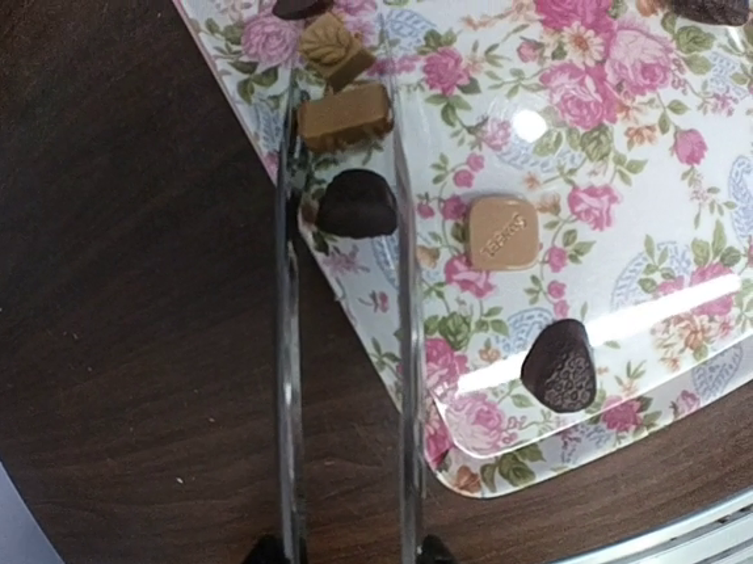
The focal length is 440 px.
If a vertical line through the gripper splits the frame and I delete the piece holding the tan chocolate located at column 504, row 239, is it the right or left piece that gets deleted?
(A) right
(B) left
(A) right
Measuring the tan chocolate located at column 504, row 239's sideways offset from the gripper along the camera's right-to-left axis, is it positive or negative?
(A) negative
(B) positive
(A) negative
